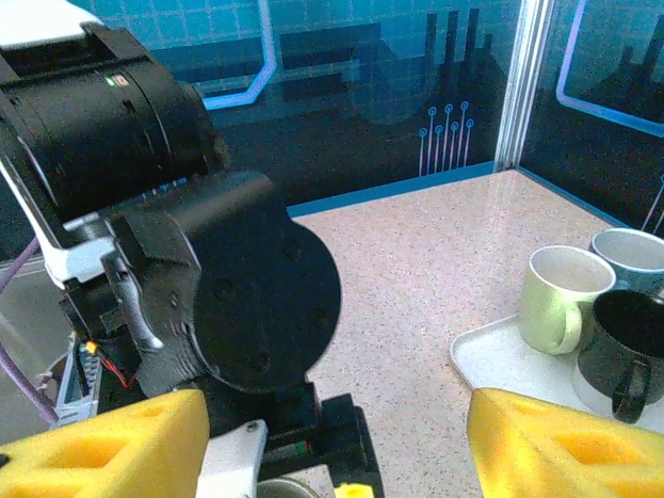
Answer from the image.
The depth of point [140, 239] is 156 millimeters.
The z-distance from the camera to point [187, 279] is 129 millimeters.
In the comparison between point [612, 192] and point [151, 362], the closer to the camera is point [151, 362].
Weighing point [631, 397] against point [209, 477] for camera distance, the nearer is point [209, 477].
distance from point [151, 362] to point [209, 477] is roughly 60 millimeters
